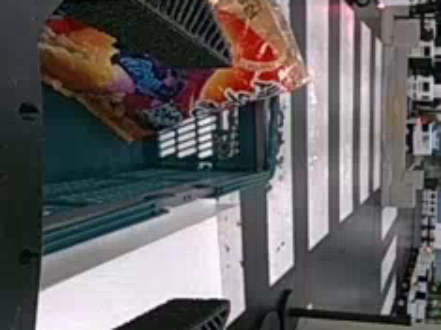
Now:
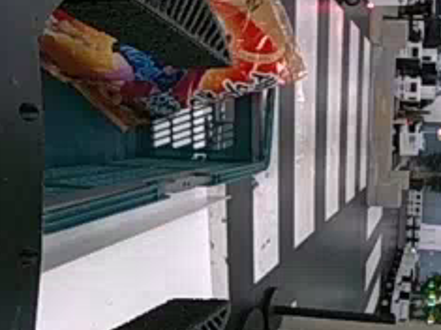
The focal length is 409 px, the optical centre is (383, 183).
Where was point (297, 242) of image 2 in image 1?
[312, 244]
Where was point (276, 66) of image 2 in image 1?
[278, 74]
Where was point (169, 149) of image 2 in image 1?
[175, 159]
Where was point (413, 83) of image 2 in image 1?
[426, 82]
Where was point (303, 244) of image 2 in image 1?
[317, 246]
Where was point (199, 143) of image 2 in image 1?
[205, 152]
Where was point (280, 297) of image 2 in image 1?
[296, 299]
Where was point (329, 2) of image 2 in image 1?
[339, 4]
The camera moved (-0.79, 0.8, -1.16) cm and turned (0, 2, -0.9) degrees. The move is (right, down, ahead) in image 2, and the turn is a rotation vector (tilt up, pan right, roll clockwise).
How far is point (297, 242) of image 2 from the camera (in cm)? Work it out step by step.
Same point in image 1: (312, 244)
Lens distortion: small
Without the rotation = (312, 244) rotated by (0, -2, 0.9) degrees = (296, 243)
Disparity in x = 296 - 297 = -1 px, too small to triangulate
Depth ≈ 338.7 cm
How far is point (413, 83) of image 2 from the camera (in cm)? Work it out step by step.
Same point in image 1: (426, 82)
Lens distortion: small
Without the rotation = (426, 82) rotated by (0, -2, 0.9) degrees = (413, 83)
Disparity in x = 413 - 413 = 0 px, too small to triangulate
Depth ≈ 892.9 cm
